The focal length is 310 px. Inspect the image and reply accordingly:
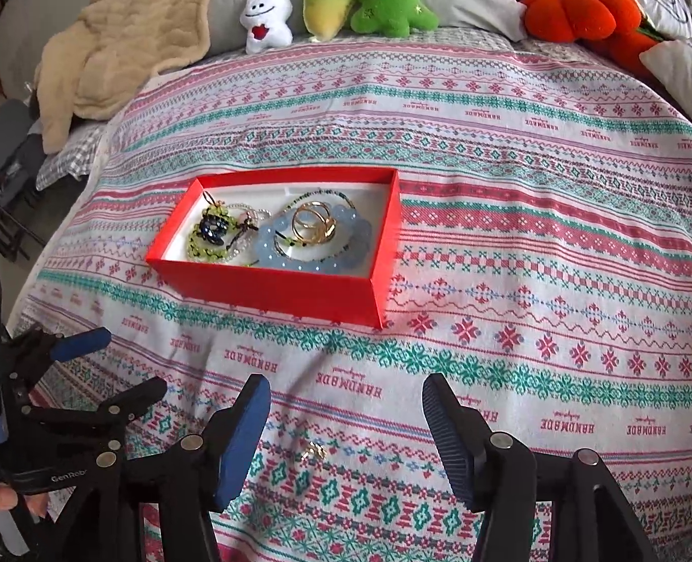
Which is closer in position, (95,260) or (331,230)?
(331,230)

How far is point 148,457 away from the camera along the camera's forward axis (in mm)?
65

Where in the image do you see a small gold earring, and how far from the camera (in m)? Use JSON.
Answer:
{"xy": [316, 449], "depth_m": 0.167}

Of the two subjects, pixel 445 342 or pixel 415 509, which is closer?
pixel 415 509

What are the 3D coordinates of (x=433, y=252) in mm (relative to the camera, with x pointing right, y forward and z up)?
(65, 227, 21)

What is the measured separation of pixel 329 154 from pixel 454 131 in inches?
5.45

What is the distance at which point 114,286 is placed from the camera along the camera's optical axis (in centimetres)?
26.5

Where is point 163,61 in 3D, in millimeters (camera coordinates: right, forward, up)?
(-446, 527, 548)

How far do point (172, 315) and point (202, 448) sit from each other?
0.695ft

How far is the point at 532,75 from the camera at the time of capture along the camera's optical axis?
300 mm

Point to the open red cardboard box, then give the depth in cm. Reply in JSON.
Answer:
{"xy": [277, 288], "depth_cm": 19.3}

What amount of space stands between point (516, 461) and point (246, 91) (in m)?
0.527

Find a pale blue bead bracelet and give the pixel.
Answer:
(315, 265)

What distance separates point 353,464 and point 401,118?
0.330 m

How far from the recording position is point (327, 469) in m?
0.159

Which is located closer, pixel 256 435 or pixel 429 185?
pixel 256 435

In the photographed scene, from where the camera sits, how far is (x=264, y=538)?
13.0 cm

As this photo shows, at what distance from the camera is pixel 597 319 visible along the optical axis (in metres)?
0.167

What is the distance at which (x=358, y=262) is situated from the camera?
0.618 feet

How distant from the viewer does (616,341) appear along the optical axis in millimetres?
157
